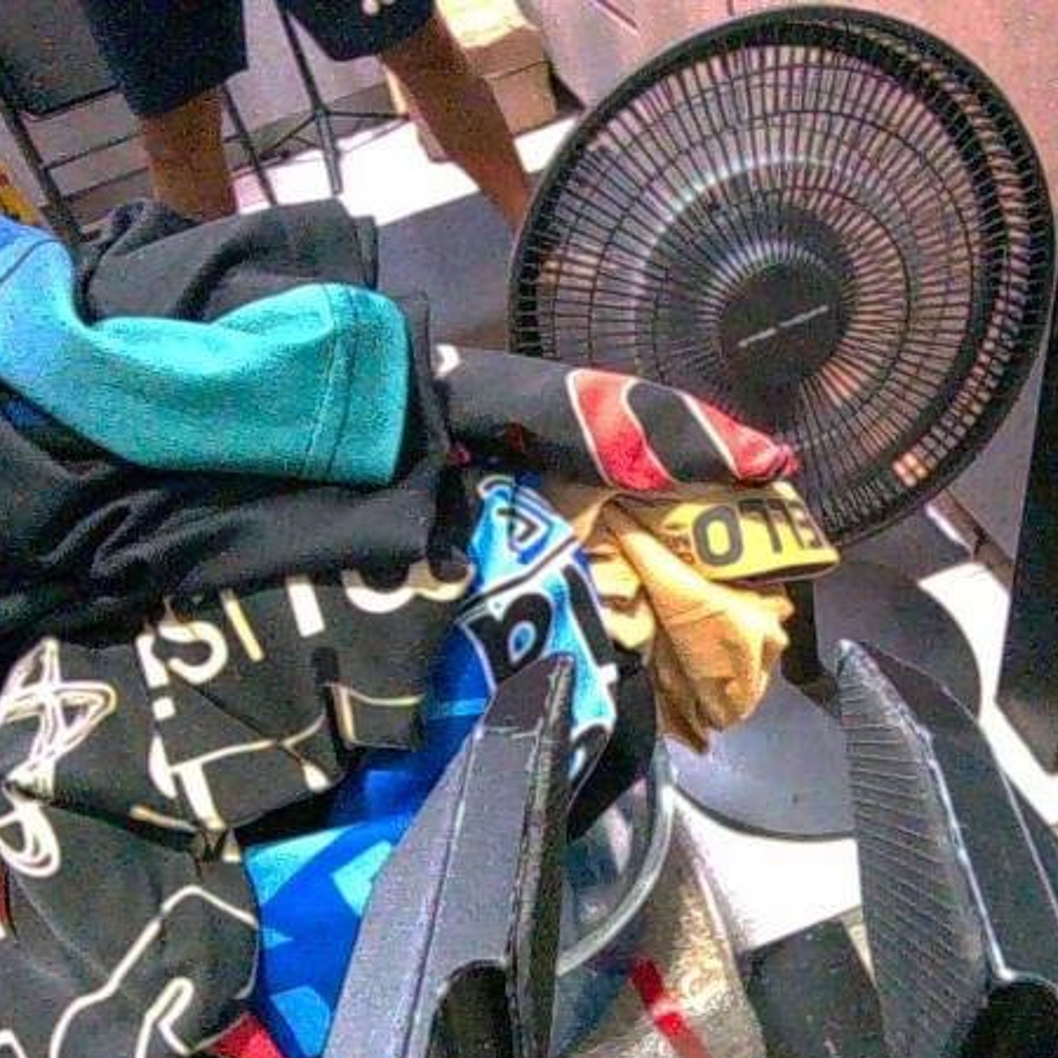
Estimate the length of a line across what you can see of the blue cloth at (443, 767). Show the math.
Physical span: about 16.8 cm
Edge pixels: (274, 1035), (580, 553)
Apparent span = sqrt((580 - 274)^2 + (1035 - 553)^2) = 571 px
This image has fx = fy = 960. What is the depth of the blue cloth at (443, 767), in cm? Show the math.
Distance = focal length * physical span / apparent span = 960 * 16.8 / 571 = 28.2 cm
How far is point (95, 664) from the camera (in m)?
0.26
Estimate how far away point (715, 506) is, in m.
0.34
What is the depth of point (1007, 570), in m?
0.94
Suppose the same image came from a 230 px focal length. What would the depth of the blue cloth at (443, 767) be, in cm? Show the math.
Distance = focal length * physical span / apparent span = 230 * 16.8 / 571 = 6.8 cm
